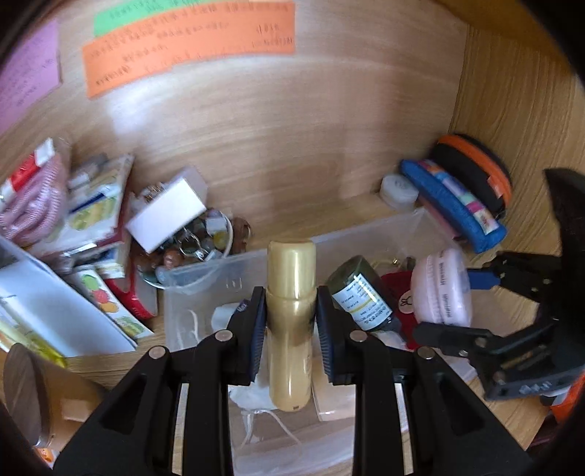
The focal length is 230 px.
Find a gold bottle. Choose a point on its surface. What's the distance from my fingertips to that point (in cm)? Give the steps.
Where the fingertips would meet: at (291, 295), depth ≈ 13.1 cm
Gold bottle: at (291, 290), depth ≈ 9.3 cm
Forward = object depth - fingertip depth = 9.3 - 13.1 = -3.8 cm
Right of the fingertips ≈ 0.0 cm
Down from the fingertips ≈ -1.3 cm
Total distance = √(forward² + right² + down²) = √((-3.8)² + 0.0² + (-1.3)²) = 4.0 cm
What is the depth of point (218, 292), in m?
0.197
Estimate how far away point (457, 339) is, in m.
0.095
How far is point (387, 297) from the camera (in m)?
0.158
